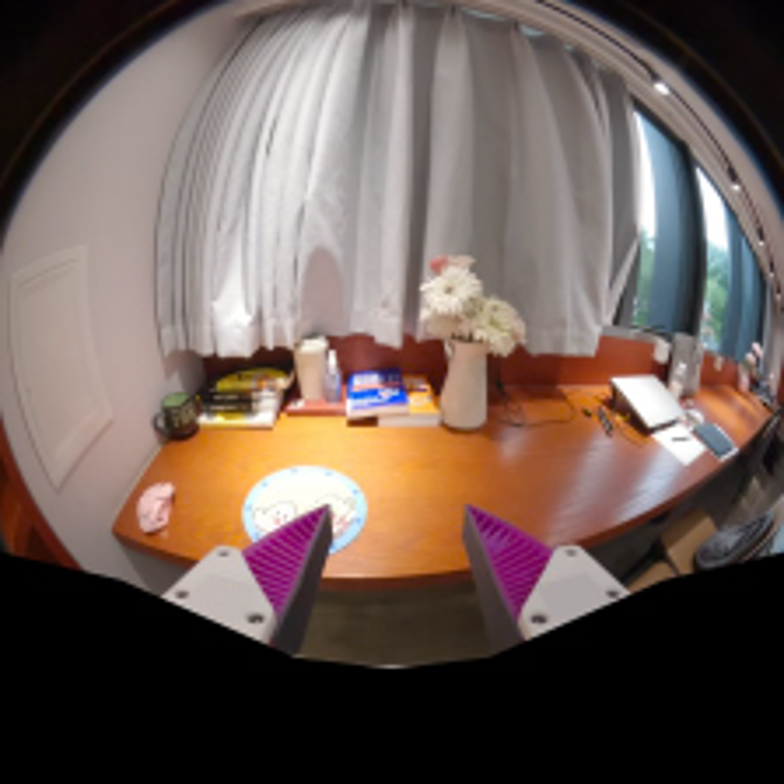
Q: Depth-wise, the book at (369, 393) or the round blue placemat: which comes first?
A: the round blue placemat
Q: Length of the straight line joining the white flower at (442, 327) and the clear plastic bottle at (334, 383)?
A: 11.9 inches
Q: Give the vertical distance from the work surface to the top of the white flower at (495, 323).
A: 12.1 inches
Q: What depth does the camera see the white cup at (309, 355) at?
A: 28.5 inches
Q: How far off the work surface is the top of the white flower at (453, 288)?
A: 14.4 inches
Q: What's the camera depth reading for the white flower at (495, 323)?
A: 22.8 inches
